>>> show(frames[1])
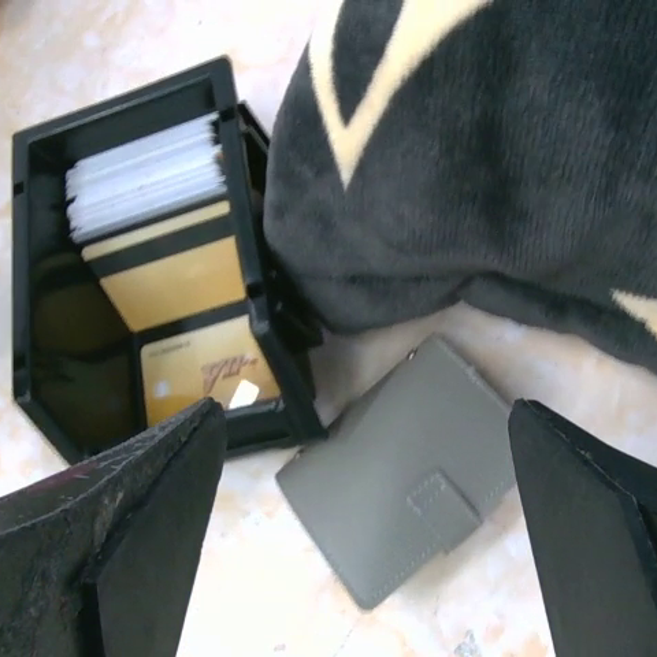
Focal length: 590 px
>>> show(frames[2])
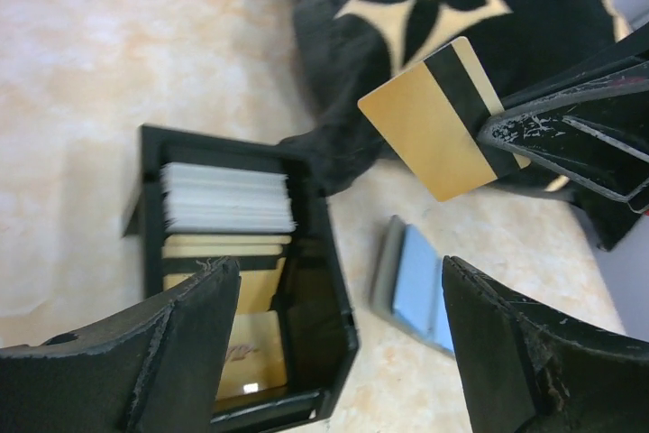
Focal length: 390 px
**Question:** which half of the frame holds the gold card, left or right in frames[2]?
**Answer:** right

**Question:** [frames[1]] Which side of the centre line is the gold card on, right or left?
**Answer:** left

